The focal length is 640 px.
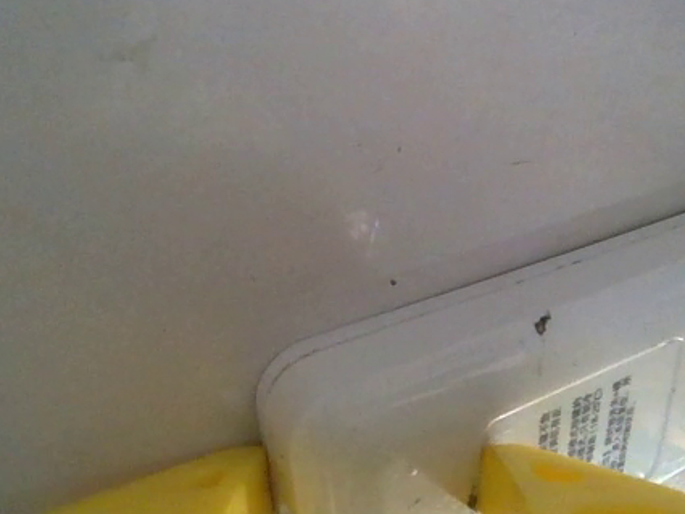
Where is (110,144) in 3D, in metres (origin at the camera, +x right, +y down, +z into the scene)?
(-0.024, -0.012, 0.066)

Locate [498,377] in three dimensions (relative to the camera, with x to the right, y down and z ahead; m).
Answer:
(0.021, 0.016, 0.086)

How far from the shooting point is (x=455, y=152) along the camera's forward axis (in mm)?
86

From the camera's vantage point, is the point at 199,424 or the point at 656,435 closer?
the point at 199,424

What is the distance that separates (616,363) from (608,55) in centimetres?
4.6

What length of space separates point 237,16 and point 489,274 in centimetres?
5.5

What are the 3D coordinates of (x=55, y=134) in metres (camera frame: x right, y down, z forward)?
(-0.028, -0.012, 0.063)

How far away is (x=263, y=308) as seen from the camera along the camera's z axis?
0.082m

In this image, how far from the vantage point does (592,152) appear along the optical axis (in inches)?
3.87

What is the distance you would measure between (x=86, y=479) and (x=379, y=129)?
0.057 meters

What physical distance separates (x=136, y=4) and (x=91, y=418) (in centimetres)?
4.8

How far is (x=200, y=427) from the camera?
85mm

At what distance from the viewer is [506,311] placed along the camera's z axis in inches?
3.53

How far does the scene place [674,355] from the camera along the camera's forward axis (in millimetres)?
102

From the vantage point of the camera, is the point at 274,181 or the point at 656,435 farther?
the point at 656,435

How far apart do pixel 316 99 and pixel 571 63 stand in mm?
40

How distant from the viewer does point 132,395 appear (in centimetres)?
7.9

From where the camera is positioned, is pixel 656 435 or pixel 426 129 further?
pixel 656 435

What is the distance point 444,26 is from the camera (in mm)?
77

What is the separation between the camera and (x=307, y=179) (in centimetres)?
7.8

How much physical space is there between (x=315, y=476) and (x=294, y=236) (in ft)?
0.097
